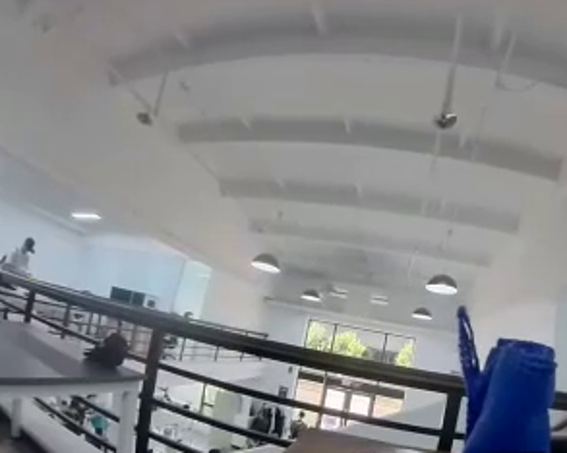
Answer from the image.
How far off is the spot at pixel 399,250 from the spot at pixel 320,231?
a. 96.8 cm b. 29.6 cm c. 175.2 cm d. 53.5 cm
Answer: c
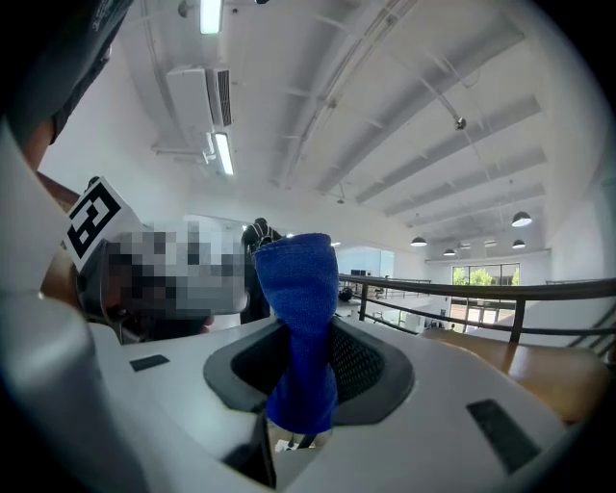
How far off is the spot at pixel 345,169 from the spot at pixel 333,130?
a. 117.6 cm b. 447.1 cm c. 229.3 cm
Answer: a
